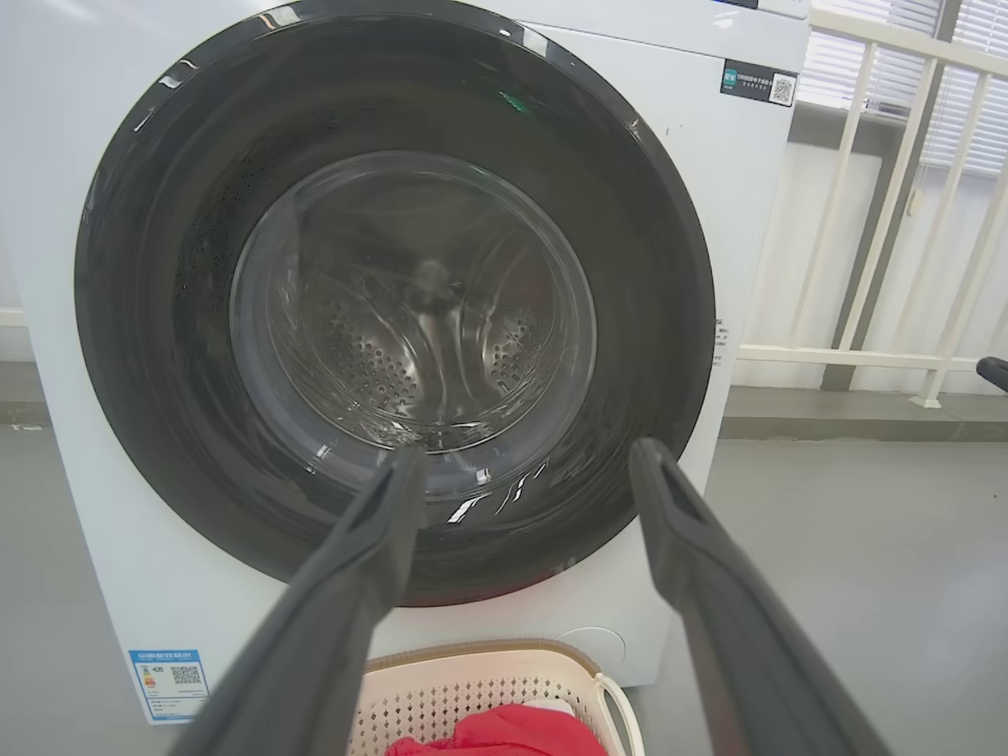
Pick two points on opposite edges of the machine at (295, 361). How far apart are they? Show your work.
Real size ≈ 60.0 cm
Edge pixels: (38, 361), (732, 361)
Size in the image = 732 - 38 = 694 px
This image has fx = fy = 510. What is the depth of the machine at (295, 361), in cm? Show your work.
Depth = focal length × real size / size in the image = 510 × 60.0 / 694 = 44.1 cm
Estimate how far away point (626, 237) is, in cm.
40.0
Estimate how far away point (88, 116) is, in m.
0.34
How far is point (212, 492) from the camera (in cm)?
42.5
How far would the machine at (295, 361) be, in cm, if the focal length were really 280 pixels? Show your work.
Depth = focal length × real size / size in the image = 280 × 60.0 / 694 = 24.2 cm
